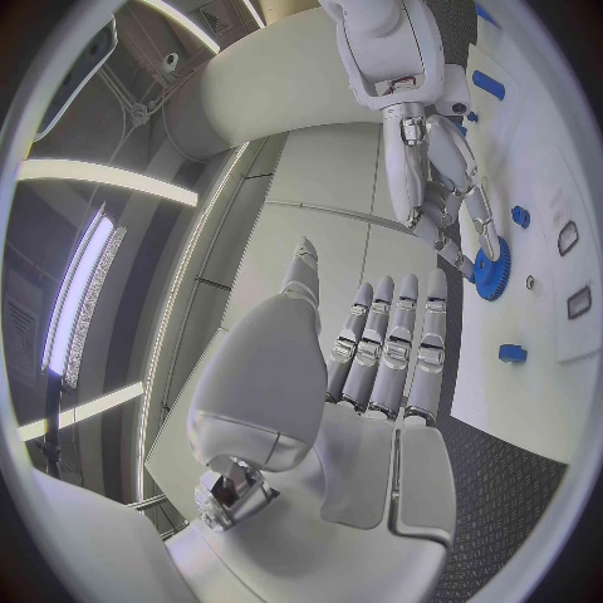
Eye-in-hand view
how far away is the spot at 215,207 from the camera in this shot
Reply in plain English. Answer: The depth is 1.84 m.
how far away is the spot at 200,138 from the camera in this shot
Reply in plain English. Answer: The depth is 1.28 m.
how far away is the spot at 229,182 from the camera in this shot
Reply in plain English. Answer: The depth is 1.89 m.
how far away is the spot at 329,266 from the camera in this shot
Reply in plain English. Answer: The depth is 1.02 m.
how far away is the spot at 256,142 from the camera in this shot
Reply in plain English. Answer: The depth is 2.02 m.
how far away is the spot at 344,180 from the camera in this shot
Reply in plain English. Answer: The depth is 1.09 m.
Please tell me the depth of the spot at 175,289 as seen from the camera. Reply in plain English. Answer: It's about 1.65 m away.
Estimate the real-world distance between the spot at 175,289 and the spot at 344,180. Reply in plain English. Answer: That's roughly 1.97 m.
